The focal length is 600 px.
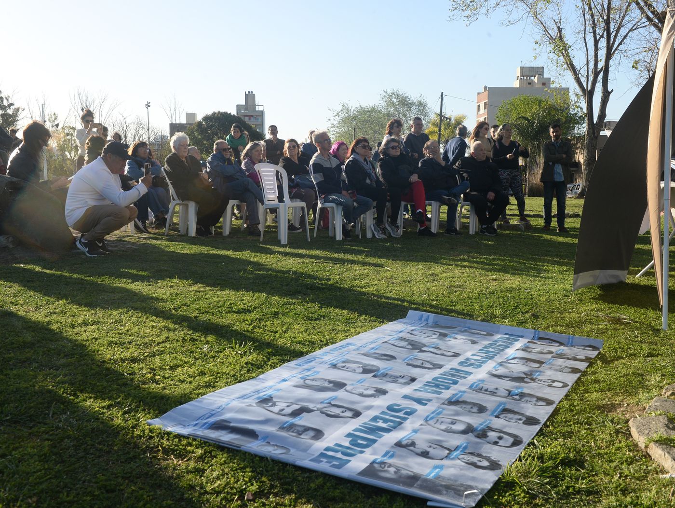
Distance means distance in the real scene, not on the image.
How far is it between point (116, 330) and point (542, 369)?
8.90 ft

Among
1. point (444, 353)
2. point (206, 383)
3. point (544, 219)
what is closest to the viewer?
point (206, 383)

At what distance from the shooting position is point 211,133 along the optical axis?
33.8 metres

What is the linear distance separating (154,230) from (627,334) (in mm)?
7747

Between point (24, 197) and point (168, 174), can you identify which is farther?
point (168, 174)

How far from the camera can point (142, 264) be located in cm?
657

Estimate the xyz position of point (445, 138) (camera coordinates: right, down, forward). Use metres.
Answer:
(11.69, -12.49, 64.69)

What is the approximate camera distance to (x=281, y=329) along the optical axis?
13.6 feet

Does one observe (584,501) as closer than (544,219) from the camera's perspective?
Yes

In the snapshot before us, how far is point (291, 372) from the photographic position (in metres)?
3.28

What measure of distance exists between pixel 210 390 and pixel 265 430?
583 mm

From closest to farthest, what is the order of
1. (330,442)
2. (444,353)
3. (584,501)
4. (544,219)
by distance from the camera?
(584,501) → (330,442) → (444,353) → (544,219)

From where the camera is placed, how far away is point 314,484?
2141 mm

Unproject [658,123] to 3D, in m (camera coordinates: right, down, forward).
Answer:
(2.12, -0.86, 3.96)

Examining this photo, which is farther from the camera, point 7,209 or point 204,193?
point 204,193

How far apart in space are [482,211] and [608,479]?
823 cm

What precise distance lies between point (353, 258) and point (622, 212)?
317 centimetres

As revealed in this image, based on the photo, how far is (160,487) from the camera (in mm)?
2094

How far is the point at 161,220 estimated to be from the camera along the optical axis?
408 inches

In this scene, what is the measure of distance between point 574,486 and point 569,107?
32.9 m

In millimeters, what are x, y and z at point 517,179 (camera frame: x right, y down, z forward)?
(3243, -1346, 10789)

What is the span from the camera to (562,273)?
6551 mm

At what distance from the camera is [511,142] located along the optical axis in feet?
35.4
